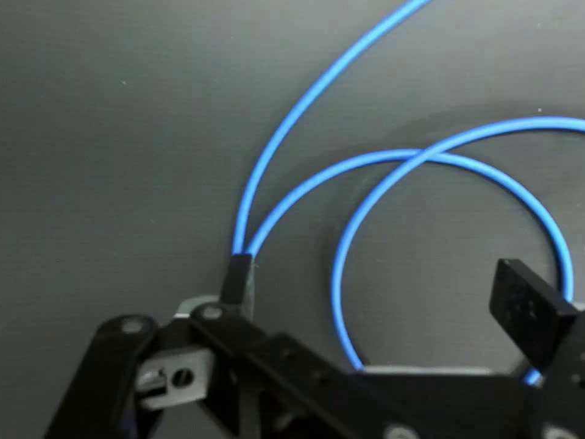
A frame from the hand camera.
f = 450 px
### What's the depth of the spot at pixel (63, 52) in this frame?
Estimated at 9.8 in.

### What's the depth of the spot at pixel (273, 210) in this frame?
Estimated at 10.4 in.

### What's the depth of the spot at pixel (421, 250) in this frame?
Estimated at 10.6 in.

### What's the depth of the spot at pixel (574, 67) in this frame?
Estimated at 9.3 in.

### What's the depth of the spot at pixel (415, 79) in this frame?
Estimated at 9.6 in.

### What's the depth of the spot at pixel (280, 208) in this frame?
Estimated at 10.3 in.

